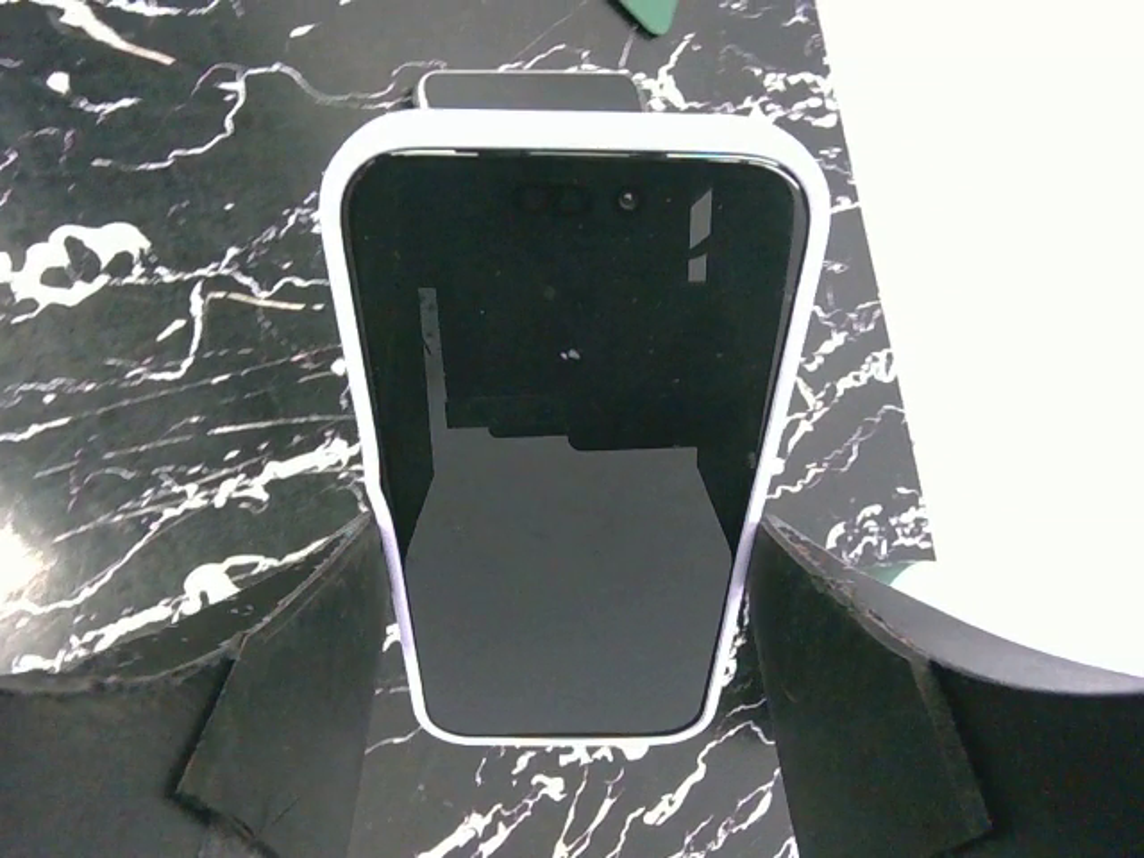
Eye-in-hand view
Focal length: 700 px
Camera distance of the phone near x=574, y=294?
109 millimetres
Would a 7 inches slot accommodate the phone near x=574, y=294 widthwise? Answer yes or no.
Yes
